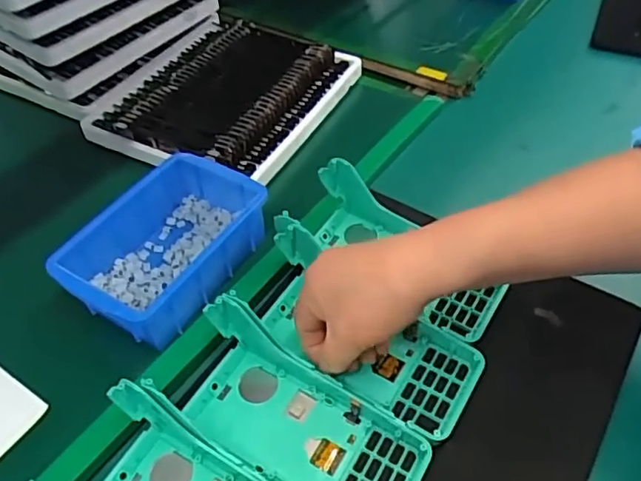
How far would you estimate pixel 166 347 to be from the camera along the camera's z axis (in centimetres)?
41.1

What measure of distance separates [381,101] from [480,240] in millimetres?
314

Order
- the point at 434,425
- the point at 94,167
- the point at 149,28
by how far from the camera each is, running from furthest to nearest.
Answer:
the point at 149,28, the point at 94,167, the point at 434,425

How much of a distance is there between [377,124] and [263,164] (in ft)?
0.451

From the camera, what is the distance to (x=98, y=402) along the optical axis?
0.396m

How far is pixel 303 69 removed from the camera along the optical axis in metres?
0.590

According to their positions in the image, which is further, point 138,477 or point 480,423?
point 480,423

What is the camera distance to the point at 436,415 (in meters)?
0.379

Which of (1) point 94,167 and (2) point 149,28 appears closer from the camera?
(1) point 94,167

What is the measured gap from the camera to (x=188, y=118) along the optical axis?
0.541 meters

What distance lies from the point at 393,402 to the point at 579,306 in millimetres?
165

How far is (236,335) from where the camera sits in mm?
402

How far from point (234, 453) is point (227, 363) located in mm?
66

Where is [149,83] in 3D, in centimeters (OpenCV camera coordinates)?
(-18.4, -16.8, 61.4)

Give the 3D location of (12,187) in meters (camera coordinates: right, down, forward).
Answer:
(-0.313, -0.054, 0.580)

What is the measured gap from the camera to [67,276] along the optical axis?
39.3 cm

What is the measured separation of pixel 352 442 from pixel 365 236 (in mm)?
176

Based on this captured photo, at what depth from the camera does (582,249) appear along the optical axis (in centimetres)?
31.6

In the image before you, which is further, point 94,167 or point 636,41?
point 636,41

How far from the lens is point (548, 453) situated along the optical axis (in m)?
0.388

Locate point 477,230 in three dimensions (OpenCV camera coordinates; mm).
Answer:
(90, -6, 325)

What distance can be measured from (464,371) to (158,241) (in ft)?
0.865

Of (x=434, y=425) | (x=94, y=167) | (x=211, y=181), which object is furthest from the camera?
(x=94, y=167)
